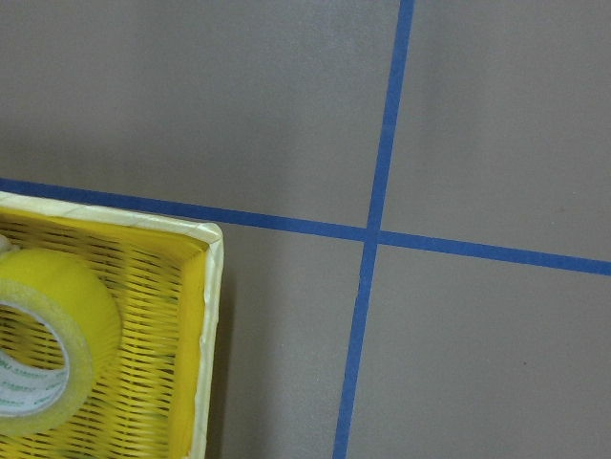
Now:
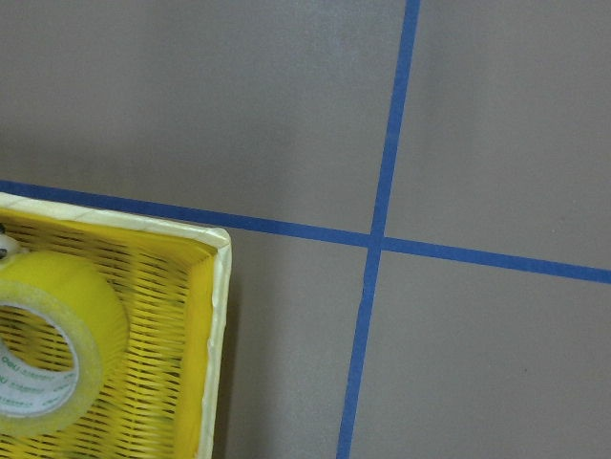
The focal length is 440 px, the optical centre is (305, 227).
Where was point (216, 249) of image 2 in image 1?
[207, 244]
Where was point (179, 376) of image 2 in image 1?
[173, 373]
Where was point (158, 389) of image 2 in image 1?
[152, 386]
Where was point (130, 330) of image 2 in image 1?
[123, 327]
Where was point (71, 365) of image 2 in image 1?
[62, 363]
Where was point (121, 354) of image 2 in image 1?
[114, 351]
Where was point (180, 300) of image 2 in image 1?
[173, 297]
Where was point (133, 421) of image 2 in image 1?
[127, 419]
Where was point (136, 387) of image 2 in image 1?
[129, 385]
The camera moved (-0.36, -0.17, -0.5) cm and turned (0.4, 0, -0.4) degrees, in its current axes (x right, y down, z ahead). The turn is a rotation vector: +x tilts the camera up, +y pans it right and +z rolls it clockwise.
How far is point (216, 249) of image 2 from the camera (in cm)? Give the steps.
In image 1: (207, 244)
Lens distortion: small
Corrected for the turn = (207, 244) rotated by (-0.4, 0, 0.4) degrees = (207, 246)
Shift in x = 207 − 216 = -9 px, too small to triangulate
Depth by eye ≈ 26.0 cm
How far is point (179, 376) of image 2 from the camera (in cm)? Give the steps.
In image 1: (173, 373)
Lens distortion: small
Corrected for the turn = (173, 373) rotated by (-0.4, 0, 0.4) degrees = (172, 375)
Shift in x = 172 − 179 = -7 px, too small to triangulate
Depth by eye ≈ 32.3 cm
